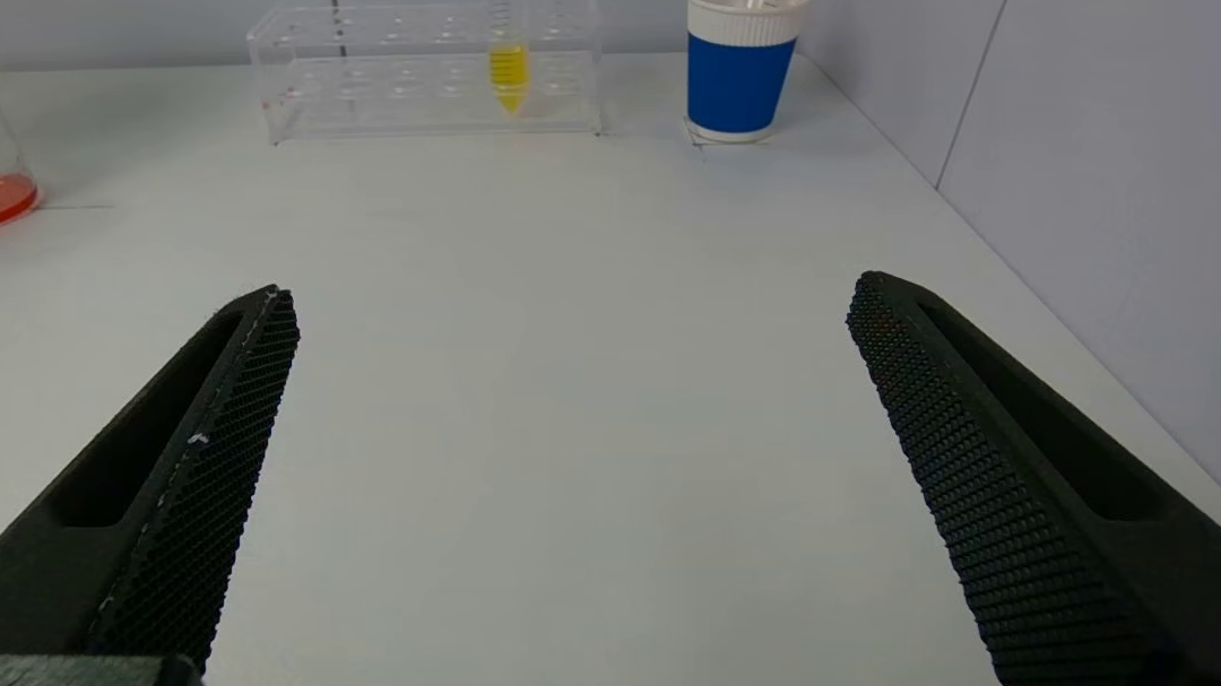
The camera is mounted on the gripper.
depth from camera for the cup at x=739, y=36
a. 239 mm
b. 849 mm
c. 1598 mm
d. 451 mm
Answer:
d.
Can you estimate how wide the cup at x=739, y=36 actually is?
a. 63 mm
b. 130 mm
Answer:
a.
